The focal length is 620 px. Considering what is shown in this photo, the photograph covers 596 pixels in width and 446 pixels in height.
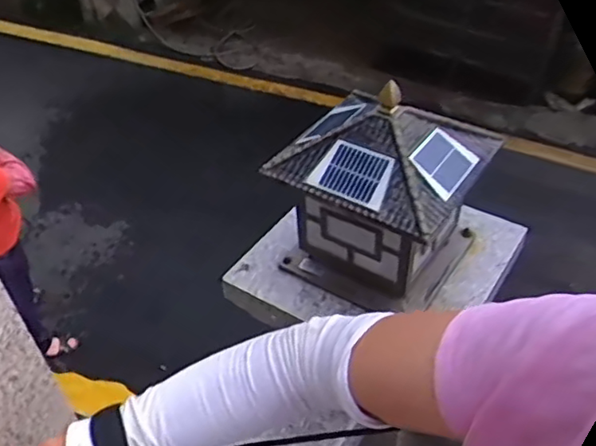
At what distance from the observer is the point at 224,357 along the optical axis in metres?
0.462

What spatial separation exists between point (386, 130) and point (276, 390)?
414 mm

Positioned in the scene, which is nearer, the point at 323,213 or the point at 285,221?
the point at 323,213

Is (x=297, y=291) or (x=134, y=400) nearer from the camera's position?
(x=134, y=400)

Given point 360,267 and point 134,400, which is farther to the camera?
point 360,267

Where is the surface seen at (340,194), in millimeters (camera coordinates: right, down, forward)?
(51, -34, 747)

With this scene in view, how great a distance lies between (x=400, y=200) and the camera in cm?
72.1

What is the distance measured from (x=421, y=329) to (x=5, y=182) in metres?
2.079

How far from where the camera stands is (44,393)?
23.11 inches

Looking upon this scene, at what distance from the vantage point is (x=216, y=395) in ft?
1.449

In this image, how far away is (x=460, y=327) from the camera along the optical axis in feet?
1.152

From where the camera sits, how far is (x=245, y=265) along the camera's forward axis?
930mm

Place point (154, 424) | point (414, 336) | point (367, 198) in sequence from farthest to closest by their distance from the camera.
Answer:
point (367, 198), point (154, 424), point (414, 336)

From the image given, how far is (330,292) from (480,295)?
0.708 ft

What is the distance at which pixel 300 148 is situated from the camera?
31.23 inches

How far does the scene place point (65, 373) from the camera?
2648mm

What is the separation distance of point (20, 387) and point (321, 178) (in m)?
0.404

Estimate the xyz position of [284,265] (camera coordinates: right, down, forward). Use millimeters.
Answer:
(-21, 63, 918)

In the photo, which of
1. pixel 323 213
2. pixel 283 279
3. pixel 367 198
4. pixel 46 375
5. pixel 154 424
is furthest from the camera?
pixel 283 279

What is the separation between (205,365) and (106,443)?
0.284 feet

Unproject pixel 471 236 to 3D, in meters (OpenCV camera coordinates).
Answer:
(0.264, 0.021, 0.942)

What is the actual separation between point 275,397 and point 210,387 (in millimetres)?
47

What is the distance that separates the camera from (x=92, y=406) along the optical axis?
2.429 meters
